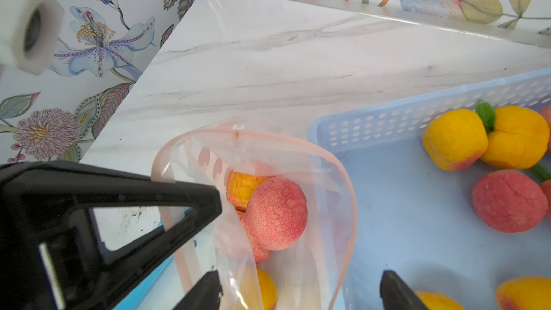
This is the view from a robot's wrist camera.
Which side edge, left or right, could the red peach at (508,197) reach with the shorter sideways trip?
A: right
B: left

A: right

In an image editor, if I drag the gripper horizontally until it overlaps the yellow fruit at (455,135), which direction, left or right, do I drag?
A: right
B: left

A: right

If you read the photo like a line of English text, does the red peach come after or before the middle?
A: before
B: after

B: after

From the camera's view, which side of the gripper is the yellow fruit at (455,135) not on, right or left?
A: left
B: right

A: left

